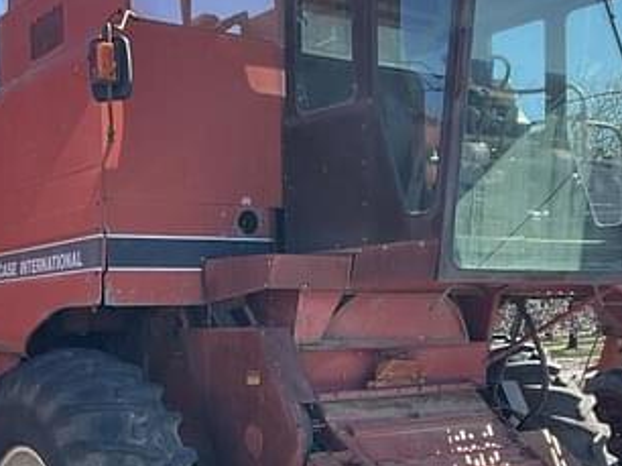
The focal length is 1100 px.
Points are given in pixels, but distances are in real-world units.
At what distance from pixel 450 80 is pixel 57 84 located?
1.74 metres

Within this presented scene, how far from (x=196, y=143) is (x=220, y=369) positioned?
0.99m

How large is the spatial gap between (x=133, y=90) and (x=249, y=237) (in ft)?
2.73

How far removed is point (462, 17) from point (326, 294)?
122 cm

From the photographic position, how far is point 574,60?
4.59 m

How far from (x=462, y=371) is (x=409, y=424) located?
28.6 inches

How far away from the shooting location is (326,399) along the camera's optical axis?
449cm

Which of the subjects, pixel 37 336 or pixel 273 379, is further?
pixel 37 336

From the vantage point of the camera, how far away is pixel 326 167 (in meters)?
4.74

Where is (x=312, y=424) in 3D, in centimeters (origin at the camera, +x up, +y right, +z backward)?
(-74, 0, -423)

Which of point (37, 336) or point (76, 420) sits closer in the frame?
point (76, 420)

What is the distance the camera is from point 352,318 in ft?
15.7

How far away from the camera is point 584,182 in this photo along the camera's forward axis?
466 centimetres

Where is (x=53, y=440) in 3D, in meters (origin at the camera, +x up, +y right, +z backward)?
(-0.79, -0.98, -4.14)

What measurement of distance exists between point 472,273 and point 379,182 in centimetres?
55

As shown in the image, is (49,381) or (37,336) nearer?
(49,381)

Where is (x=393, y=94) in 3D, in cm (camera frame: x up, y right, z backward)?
(55, 32, -445)

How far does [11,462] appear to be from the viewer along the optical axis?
184 inches

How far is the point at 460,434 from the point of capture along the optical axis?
4.60m

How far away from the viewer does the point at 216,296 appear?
466cm

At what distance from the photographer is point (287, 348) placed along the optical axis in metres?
4.41
